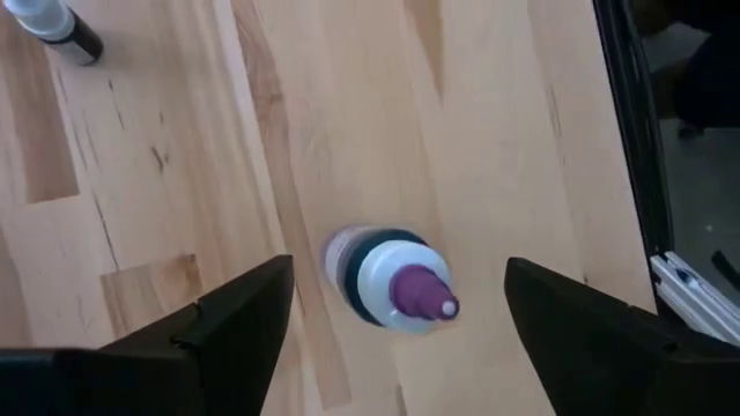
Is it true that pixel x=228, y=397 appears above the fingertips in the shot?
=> no
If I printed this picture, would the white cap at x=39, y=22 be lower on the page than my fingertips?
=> no
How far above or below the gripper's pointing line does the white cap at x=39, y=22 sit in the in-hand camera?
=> up by 75 mm
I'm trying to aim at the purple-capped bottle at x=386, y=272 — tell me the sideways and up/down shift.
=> left by 6 mm, then up by 1 mm
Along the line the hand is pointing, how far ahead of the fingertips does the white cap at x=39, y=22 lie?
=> roughly 66 mm
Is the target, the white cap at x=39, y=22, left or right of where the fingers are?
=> left
